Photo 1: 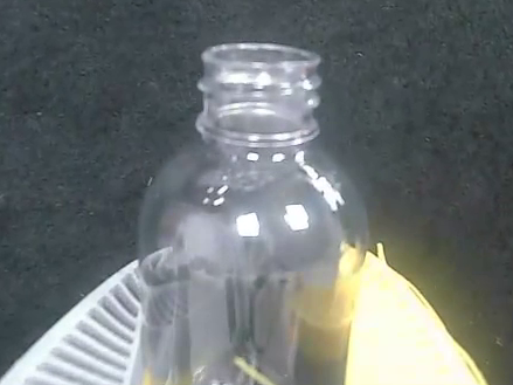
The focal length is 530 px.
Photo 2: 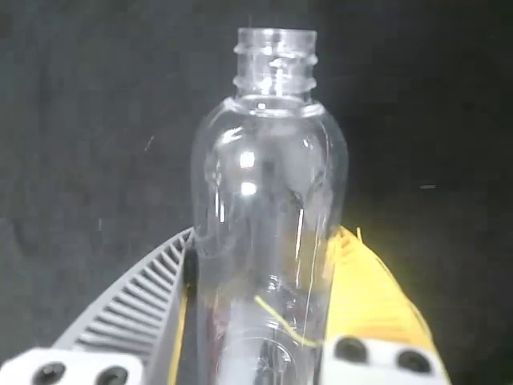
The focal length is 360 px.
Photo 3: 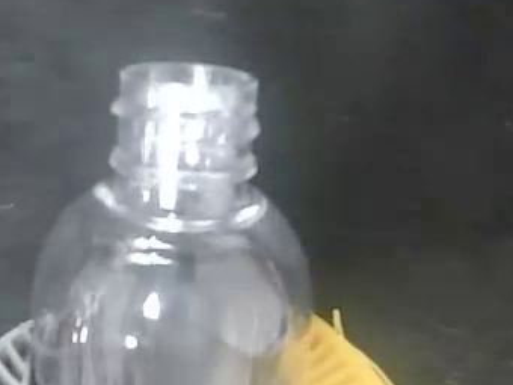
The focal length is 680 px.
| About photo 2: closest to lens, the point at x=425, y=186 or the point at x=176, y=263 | The point at x=176, y=263. |
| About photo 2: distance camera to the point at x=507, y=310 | 14.5 cm. |
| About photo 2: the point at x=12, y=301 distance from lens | 18.9 cm. |
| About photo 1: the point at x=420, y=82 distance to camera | 22.3 cm. |
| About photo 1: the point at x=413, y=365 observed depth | 9.4 cm. |
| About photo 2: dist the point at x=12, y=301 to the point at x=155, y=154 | 11.6 cm. |
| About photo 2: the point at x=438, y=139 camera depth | 13.4 cm. |
